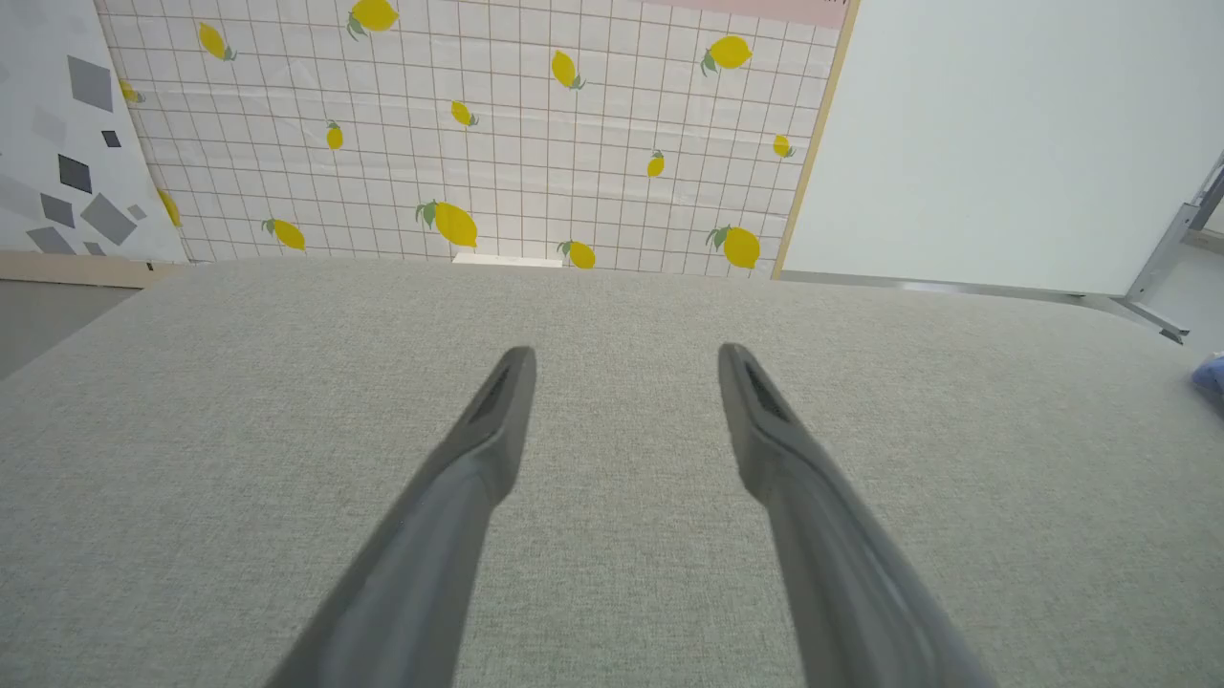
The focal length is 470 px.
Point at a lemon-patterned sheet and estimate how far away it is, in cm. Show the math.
Position in the image: (576, 130)
Edge pixels: (136, 121), (809, 142)
Size in pixels = sqrt((809 - 136)^2 + (142 - 121)^2) = 673 px
Physical size ≈ 125.5 cm
Depth = focal length * physical size / size in pixels = 470 * 125.5 / 673 = 87.6 cm
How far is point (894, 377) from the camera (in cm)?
34.0
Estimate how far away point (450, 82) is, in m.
0.805
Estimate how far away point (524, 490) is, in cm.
23.5
